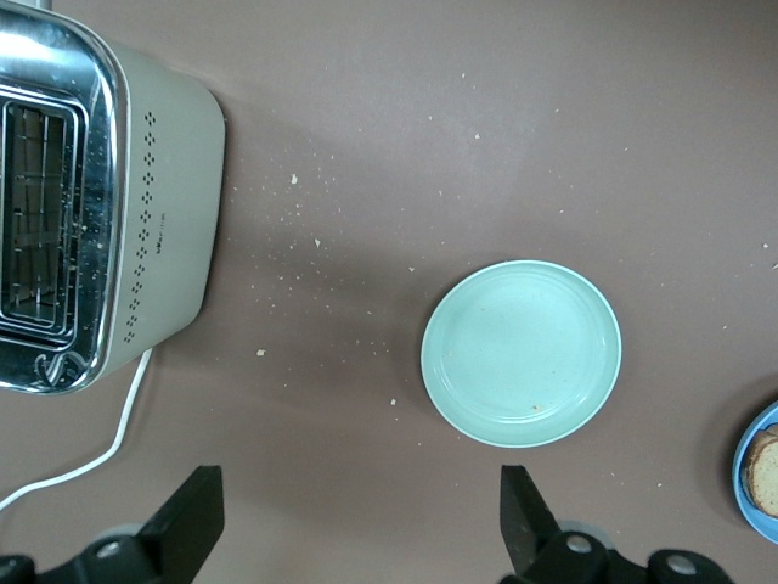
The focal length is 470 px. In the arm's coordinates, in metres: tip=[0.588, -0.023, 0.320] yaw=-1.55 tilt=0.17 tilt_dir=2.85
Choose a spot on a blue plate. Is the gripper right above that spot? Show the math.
Blue plate: pixel (523, 341)
Spot straight below the gripper: (399, 278)
Offset right in the image: about 0.127 m
Offset up in the image: about -0.066 m
Image right, in the arm's axes = (cos(yaw), sin(yaw)) = (cos(-1.55), sin(-1.55)) = (0.021, -1.000)
Image up, in the arm's axes = (-sin(yaw), cos(yaw)) = (1.000, 0.021)
Move = offset right * image right + offset up * image up = 0.127 * (0.021, -1.000) + (-0.066) * (1.000, 0.021) = (-0.063, -0.128) m
Goal = tip + move = (0.588, -0.023) + (-0.063, -0.128) = (0.525, -0.151) m
Distance to move = sqrt((-0.063)^2 + (-0.128)^2) = 0.143 m
Lined up (within 0.02 m)? 0.143 >= 0.02, so no
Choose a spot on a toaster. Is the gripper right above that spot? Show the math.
Toaster: pixel (112, 163)
Spot straight below the gripper: (399, 278)
Offset right in the image: about -0.169 m
Offset up in the image: about 0.113 m
Image right, in the arm's axes = (cos(yaw), sin(yaw)) = (cos(-1.55), sin(-1.55)) = (0.021, -1.000)
Image up, in the arm's axes = (-sin(yaw), cos(yaw)) = (1.000, 0.021)
Move = offset right * image right + offset up * image up = -0.169 * (0.021, -1.000) + 0.113 * (1.000, 0.021) = (0.109, 0.171) m
Goal = tip + move = (0.588, -0.023) + (0.109, 0.171) = (0.697, 0.148) m
Distance to move = sqrt(0.109^2 + 0.171^2) = 0.203 m
Lined up (within 0.02 m)? 0.203 >= 0.02, so no
